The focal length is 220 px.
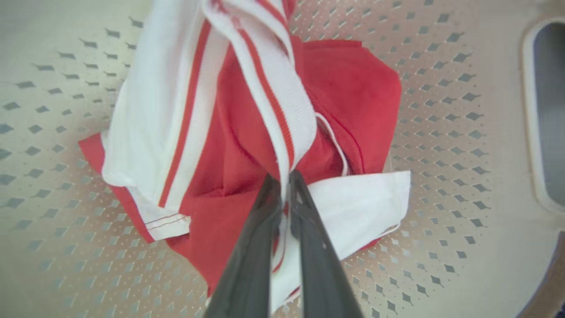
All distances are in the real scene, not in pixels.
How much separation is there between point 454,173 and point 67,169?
272 millimetres

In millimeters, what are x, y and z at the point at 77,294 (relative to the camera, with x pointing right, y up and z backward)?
(-135, -82, -130)

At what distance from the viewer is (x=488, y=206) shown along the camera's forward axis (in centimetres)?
12.8

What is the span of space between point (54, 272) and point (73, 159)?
0.249 feet

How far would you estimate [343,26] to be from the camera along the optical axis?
153mm

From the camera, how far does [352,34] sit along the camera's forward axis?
0.515 ft

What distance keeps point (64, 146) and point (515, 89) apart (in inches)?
10.88

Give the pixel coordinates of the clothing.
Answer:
(353,88)

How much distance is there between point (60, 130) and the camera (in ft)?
0.433

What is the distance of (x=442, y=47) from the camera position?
0.400 ft

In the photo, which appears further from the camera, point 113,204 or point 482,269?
point 113,204

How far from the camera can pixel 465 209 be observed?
0.458 ft

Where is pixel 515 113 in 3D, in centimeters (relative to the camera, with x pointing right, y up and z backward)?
(12.5, 3.0, -10.8)

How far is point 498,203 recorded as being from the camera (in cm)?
12.4

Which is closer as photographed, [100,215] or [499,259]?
[499,259]

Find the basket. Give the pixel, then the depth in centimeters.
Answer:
(441, 133), 14.4 centimeters

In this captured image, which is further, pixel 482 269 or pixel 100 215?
pixel 100 215

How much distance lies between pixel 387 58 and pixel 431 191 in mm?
105

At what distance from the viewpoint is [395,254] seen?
16.0 cm
